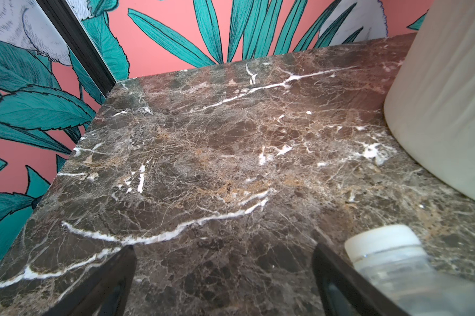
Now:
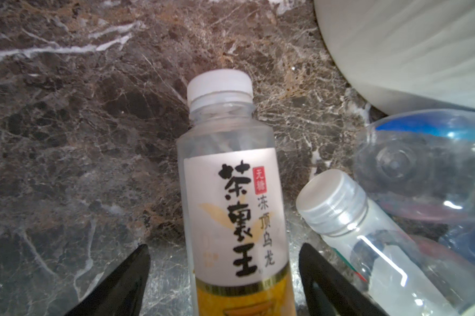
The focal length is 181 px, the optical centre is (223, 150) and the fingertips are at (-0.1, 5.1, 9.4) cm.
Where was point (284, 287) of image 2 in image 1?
out of view
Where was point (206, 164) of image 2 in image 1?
out of view
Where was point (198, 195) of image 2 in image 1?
out of view
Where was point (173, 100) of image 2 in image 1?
[314, 250]
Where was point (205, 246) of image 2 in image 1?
out of view
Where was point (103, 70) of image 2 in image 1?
[252, 228]
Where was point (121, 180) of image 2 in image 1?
out of view
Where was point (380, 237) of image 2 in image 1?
out of view
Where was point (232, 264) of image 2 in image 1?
out of view
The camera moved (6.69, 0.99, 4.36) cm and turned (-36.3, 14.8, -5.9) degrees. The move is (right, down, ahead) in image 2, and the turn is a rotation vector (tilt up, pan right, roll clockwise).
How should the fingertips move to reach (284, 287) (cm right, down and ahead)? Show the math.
Match in image 1: out of view, so can't triangulate
Depth by eye ≈ 8.6 cm
Right of the camera ≈ 2.9 cm
Down from the camera ≈ 6.1 cm
Offset = (right, down, depth) - fingertips = (2.9, 6.1, 8.6) - (-0.1, 5.1, 9.4) = (3.0, 1.0, -0.8) cm
Between the fingers? maybe
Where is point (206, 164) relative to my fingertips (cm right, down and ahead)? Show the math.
Match in image 1: out of view, so can't triangulate
Depth by eye ≈ 8.5 cm
Right of the camera = (x - centre x) × depth / focal length = (206 - 223) × 8.5 / 181 = -0.8 cm
Down from the camera = (y - centre y) × depth / focal length = (164 - 150) × 8.5 / 181 = 0.7 cm
Offset = (right, down, depth) - fingertips = (-0.8, 0.7, 8.5) - (-0.1, 5.1, 9.4) = (-0.7, -4.4, -0.9) cm
Between the fingers? no
